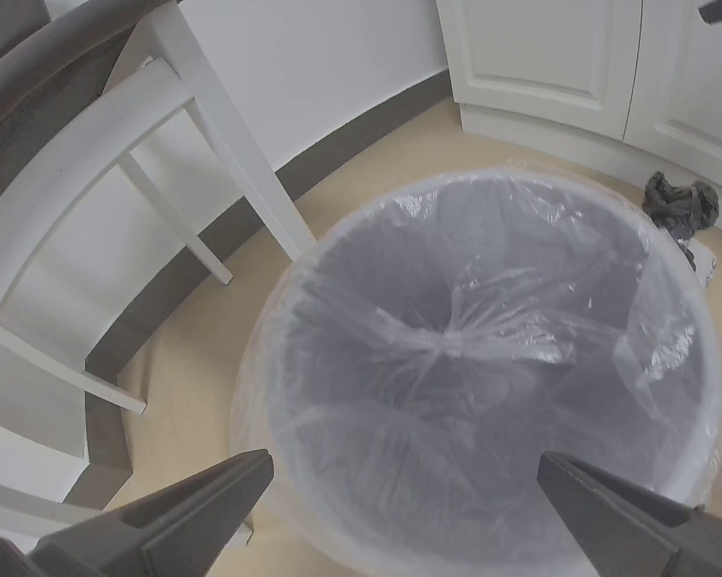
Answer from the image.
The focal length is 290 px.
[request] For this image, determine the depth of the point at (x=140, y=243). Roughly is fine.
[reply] 56 centimeters
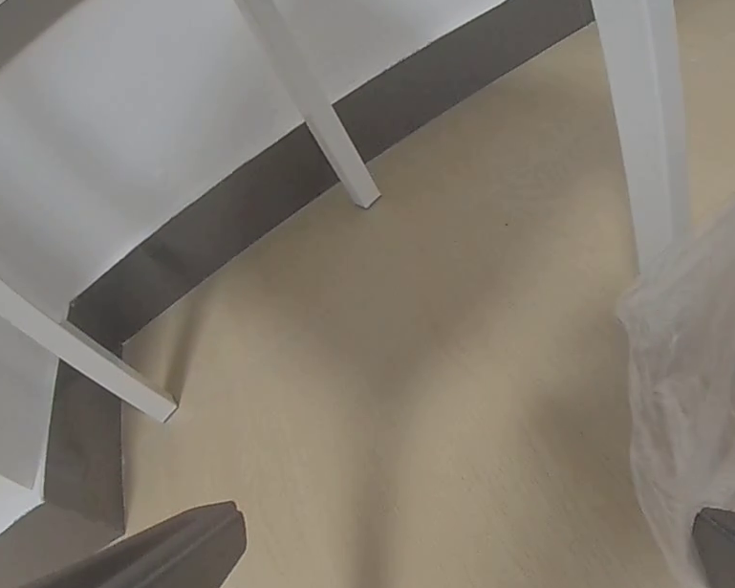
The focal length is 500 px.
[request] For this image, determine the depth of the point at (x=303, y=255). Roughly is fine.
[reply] 58 centimeters
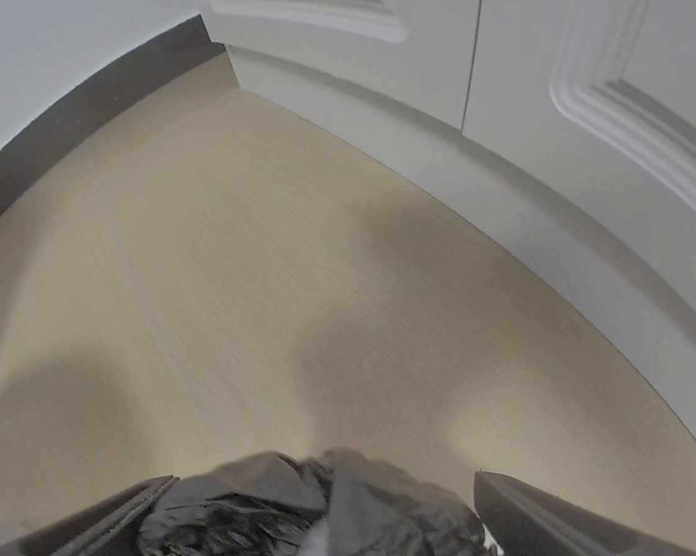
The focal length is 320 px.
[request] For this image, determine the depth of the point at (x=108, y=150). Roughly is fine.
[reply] 44 centimeters
